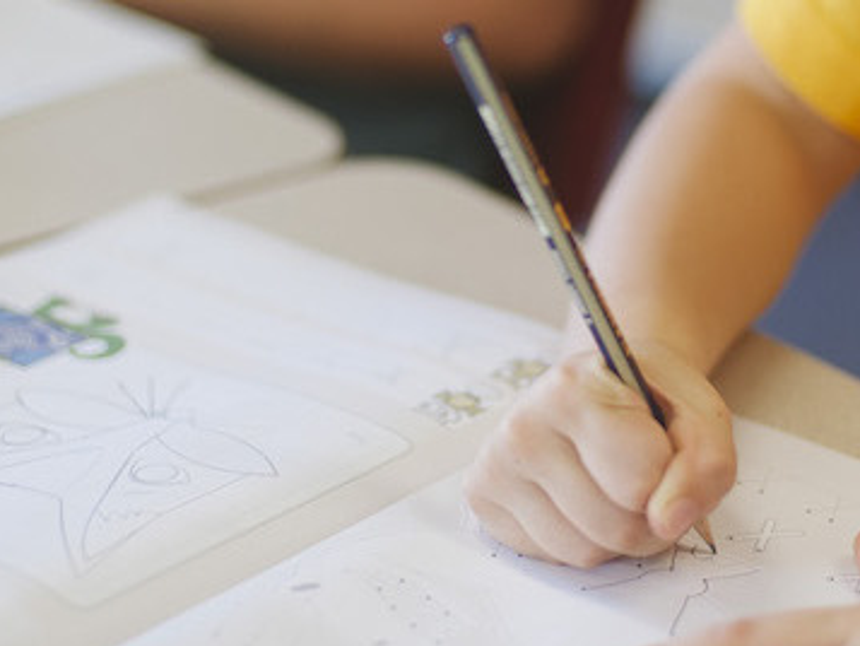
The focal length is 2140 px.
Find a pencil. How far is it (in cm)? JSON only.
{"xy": [550, 218], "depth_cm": 57.9}
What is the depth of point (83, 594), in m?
0.570
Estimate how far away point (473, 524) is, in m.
0.608
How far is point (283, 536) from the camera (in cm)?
59.9
